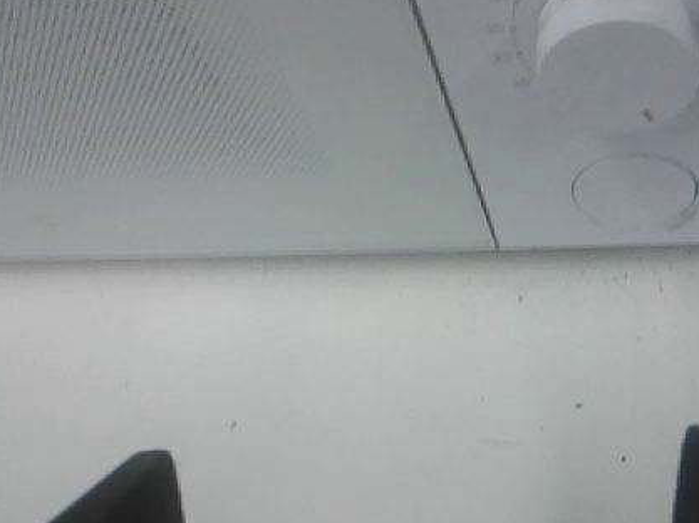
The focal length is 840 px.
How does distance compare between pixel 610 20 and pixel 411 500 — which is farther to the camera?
pixel 411 500

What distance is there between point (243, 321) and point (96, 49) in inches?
4.15

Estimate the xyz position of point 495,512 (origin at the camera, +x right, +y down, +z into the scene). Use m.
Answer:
(0.041, 0.071, 0.234)

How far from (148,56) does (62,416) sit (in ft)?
0.432

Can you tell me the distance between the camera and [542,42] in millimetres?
186

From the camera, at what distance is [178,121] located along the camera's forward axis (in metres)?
0.252

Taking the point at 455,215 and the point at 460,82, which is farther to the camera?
the point at 455,215

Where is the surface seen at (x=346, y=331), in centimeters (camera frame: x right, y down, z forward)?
(-0.1, 2.4, 28.4)

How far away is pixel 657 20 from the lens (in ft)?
0.569

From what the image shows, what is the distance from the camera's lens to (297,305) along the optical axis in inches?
11.63

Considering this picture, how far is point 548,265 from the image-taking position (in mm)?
285

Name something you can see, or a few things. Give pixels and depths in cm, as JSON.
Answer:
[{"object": "round button", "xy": [636, 191], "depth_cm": 23.9}]

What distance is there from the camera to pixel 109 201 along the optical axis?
295 millimetres

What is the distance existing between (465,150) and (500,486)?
0.320ft

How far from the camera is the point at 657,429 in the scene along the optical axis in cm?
23.9

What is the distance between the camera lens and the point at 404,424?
0.257 m

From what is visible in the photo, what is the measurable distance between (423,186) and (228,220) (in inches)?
2.93
